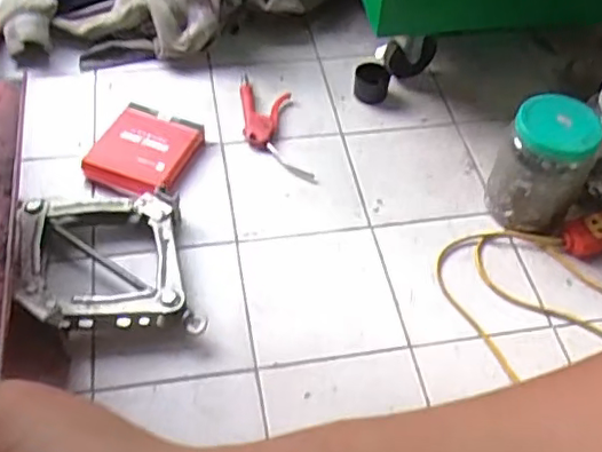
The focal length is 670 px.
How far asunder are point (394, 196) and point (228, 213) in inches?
9.75

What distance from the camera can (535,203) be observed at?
3.023 feet

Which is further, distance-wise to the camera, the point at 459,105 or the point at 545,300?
the point at 459,105

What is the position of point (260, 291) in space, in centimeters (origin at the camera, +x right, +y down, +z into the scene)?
(-5.3, 8.6, 88.1)

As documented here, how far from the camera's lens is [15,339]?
775 mm

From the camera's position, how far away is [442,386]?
0.821 metres

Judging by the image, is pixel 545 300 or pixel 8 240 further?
pixel 545 300

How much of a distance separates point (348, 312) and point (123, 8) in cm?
62.3

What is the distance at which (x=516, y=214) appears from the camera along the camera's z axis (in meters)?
0.940

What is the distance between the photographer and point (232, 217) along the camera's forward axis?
947 mm

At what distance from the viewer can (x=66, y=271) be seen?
86.7 centimetres

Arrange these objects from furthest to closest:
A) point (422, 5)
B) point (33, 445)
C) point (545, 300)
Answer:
point (422, 5), point (545, 300), point (33, 445)

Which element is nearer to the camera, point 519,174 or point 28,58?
point 519,174

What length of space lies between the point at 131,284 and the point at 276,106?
37.2 cm

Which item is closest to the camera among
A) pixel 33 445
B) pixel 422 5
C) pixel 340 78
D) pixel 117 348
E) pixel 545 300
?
pixel 33 445

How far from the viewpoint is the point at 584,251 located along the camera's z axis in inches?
36.76

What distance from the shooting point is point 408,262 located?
0.935 metres

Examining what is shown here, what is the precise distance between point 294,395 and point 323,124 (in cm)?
45.6

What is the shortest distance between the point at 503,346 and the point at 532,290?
10.1 centimetres

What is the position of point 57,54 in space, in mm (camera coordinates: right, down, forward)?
(-397, -280, 1093)

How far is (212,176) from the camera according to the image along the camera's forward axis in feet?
3.189

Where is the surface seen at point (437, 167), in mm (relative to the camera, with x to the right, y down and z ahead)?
(213, -91, 1042)

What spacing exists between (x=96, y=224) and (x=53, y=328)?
0.172m
